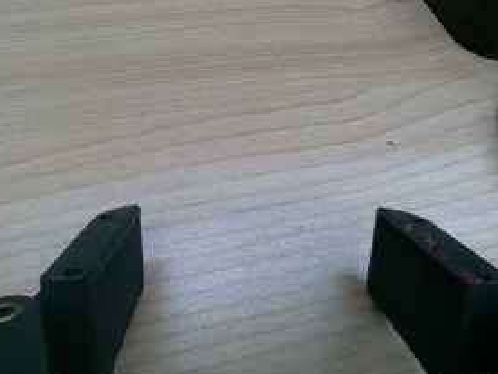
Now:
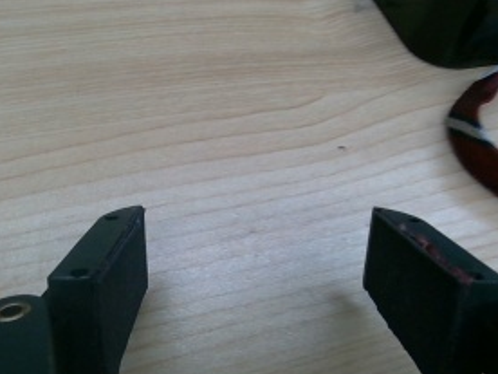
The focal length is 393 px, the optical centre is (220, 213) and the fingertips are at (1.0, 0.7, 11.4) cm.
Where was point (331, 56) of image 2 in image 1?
[374, 48]
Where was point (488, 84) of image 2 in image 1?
out of view
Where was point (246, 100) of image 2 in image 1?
[288, 93]
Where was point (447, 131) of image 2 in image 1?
out of view
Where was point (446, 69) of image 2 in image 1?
out of view
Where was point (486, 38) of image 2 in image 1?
out of view
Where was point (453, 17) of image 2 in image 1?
out of view
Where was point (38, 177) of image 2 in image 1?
[77, 172]
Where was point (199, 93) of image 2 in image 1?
[239, 85]
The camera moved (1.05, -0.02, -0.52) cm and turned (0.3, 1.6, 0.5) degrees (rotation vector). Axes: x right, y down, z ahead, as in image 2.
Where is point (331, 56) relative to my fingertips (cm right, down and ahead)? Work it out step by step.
Match in image 1: (374, 48)
Lens distortion: small
With the camera's turn undone = (374, 48) rotated by (-0.3, -1.6, -0.5) degrees = (360, 51)
Parallax in x = 360 − 331 = 29 px
Pixels from centre = 360 − 220 = 140 px
Depth = (focal length × move right − pixels from centre × move ahead) / parallax = (393 × 1.05 − 140 × (-0.52)) / 29 = (412.65 − (-72.8)) / 29 = 485.45 / 29 = 16.7 cm
Right of the camera = (x − centre x) × depth / focal length = (331 − 220) × 16.7 / 393 = 4.7 cm
Down from the camera = (y − centre y) × depth / focal length = (56 − 213) × 16.7 / 393 = -6.7 cm
Offset = (right, down, depth) − fingertips = (4.7, -6.7, 16.7) − (1.0, 0.7, 11.4) = (3.7, -7.4, 5.3) cm
Is that point where the fingertips would close? no
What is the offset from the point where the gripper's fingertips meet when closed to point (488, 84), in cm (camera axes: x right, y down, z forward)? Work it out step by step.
Match in image 1: out of view, so can't triangulate
Depth ≈ 14.1 cm
Right of the camera = (x − centre x) × depth / focal length = (488 − 220) × 14.1 / 393 = 9.6 cm
Down from the camera = (y − centre y) × depth / focal length = (84 − 213) × 14.1 / 393 = -4.6 cm
Offset = (right, down, depth) − fingertips = (9.6, -4.6, 14.1) − (1.0, 0.7, 11.4) = (8.6, -5.3, 2.7) cm
Is that point where the fingertips would close? no
